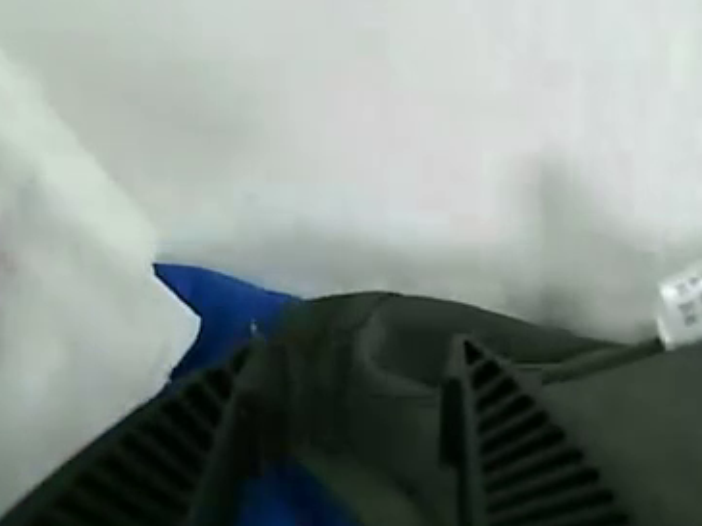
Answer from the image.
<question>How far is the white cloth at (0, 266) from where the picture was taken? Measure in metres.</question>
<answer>The camera is 0.170 m from the white cloth at (0, 266).</answer>
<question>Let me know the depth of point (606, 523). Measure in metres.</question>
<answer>Close to 0.092 m.</answer>
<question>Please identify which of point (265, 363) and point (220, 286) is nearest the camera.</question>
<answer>Point (265, 363) sits closer.</answer>
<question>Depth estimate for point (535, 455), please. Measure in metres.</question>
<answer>About 0.103 m.</answer>
